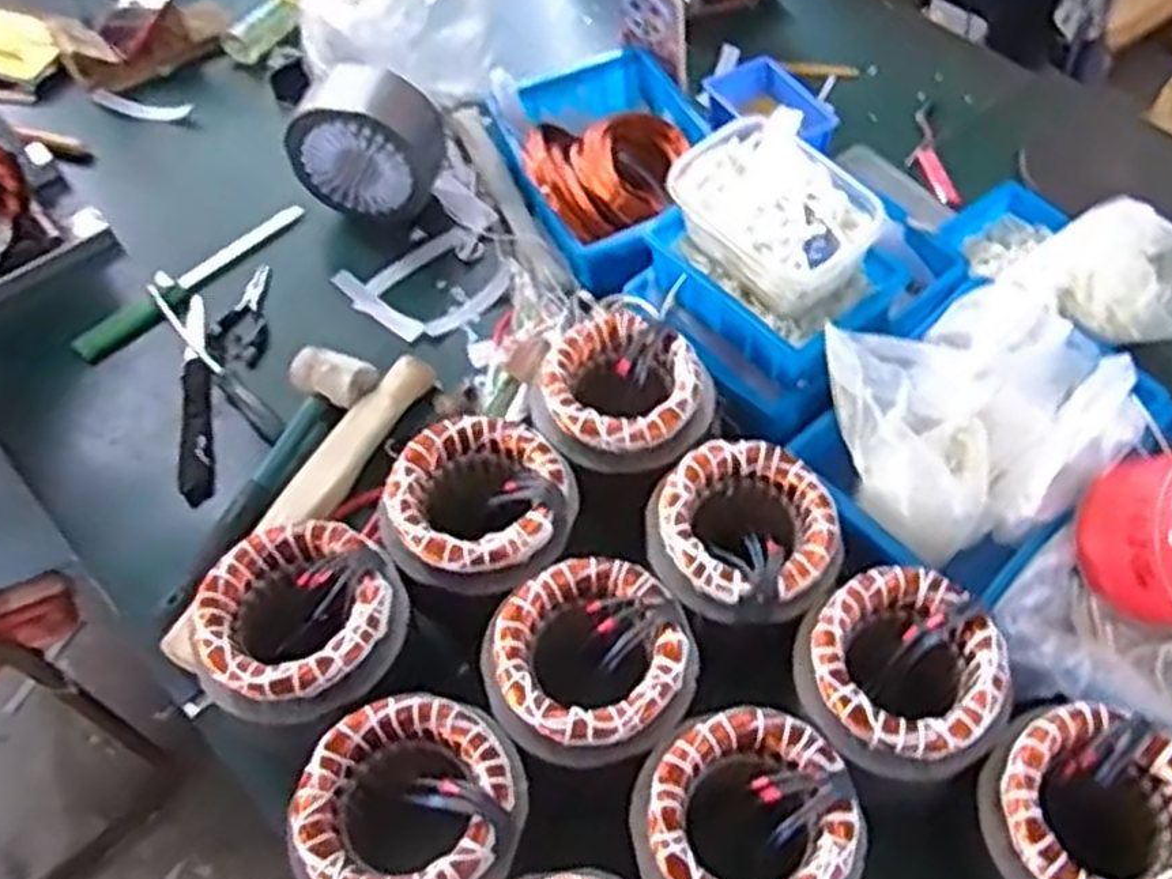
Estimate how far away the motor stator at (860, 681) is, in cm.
70.8
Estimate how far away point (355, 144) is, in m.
1.021
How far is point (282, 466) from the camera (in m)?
0.867
